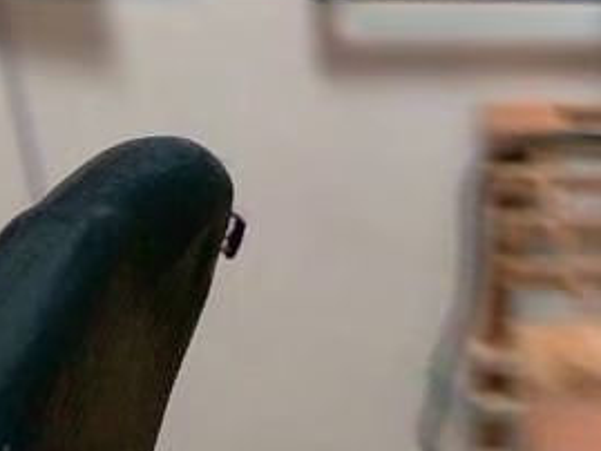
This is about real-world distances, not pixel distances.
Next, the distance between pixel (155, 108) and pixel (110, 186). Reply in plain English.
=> Looks like 0.490 m.
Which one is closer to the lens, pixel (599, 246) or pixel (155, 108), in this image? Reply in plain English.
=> That's pixel (599, 246).
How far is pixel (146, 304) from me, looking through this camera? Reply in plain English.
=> The camera is 0.083 m from pixel (146, 304).
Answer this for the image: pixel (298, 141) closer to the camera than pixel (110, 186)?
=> No.
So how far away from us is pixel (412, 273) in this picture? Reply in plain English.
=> It's about 0.604 m away.
